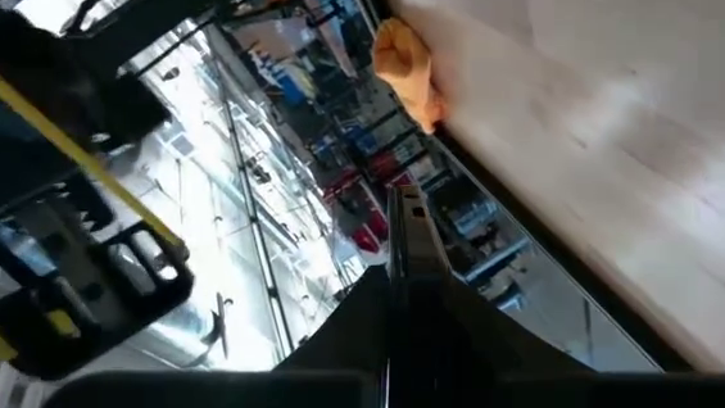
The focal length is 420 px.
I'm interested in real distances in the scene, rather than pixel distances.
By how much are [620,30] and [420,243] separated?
20.8 cm

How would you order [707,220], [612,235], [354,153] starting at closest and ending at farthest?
[707,220] < [612,235] < [354,153]

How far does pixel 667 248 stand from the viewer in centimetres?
30.3

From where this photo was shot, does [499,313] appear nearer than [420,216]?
Yes

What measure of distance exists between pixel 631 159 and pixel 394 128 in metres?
4.984

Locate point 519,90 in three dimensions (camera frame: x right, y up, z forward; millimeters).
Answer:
(144, 105, 381)

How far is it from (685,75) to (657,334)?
1.020 ft

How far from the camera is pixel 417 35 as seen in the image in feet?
1.836

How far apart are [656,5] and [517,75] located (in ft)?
0.559

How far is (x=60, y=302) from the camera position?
0.139m

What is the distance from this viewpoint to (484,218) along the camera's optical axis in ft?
13.316

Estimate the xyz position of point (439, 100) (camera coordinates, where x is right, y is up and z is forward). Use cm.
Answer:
(11.6, 15.5, 62.7)

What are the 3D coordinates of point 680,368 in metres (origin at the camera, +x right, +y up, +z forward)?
(0.306, -0.158, 0.384)

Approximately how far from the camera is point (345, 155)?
5.256 metres

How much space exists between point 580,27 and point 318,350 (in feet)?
0.892

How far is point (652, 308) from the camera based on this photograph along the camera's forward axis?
0.383 metres

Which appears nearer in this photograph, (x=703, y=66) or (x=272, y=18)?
(x=703, y=66)

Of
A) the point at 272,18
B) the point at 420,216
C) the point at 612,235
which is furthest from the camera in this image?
the point at 272,18

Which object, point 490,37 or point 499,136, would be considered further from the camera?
point 499,136

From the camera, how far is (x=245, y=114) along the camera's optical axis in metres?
5.129

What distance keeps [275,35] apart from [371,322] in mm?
2958

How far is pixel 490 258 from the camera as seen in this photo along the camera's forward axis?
3.972 metres

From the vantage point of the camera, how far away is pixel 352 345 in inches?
2.52
